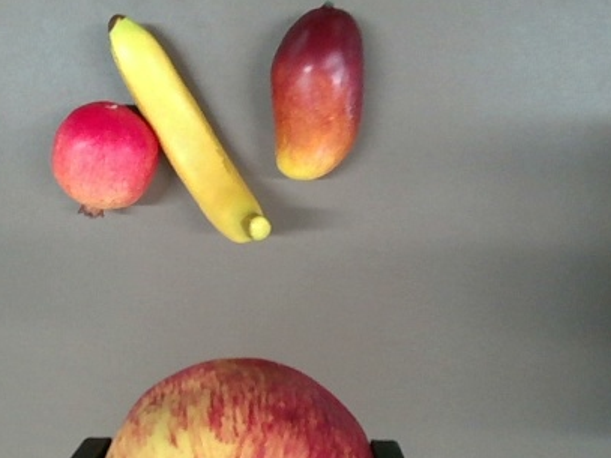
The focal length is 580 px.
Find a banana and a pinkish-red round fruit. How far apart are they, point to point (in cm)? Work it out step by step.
Banana: at (192, 149), depth ~ 43.2 cm
Pinkish-red round fruit: at (107, 146), depth ~ 40.6 cm
Offset across the image ~ 5.6 cm
Depth offset = 43.2 - 40.6 = 2.6 cm
Straight-line distance = sqrt(offset across the image**2 + depth offset**2) = sqrt(5.6**2 + 2.6**2) = 6.2 cm
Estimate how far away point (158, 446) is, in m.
0.132
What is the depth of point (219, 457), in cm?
12.8
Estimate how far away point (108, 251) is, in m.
0.498
